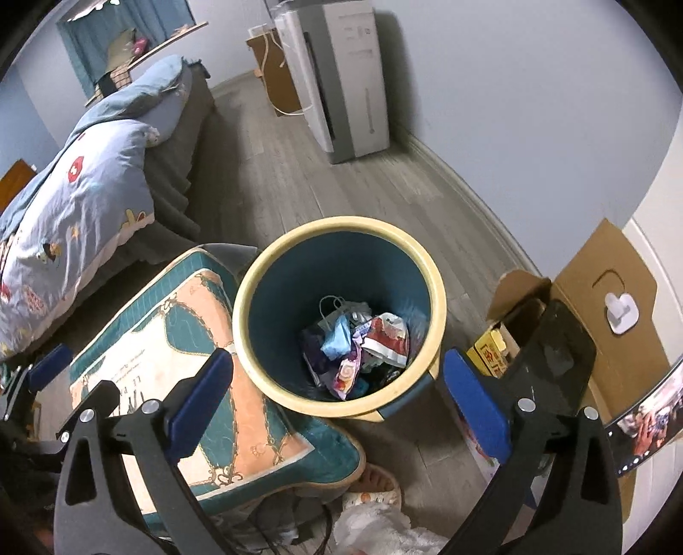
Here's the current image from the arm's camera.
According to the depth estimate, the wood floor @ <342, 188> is 31.0 in from the camera.
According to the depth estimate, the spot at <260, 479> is 9.2 in from the camera.
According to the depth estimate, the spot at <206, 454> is 9.9 in from the camera.
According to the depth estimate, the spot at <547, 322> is 7.1 in from the camera.
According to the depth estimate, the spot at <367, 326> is 17.3 in from the camera.
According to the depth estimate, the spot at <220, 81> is 80.6 in from the camera.
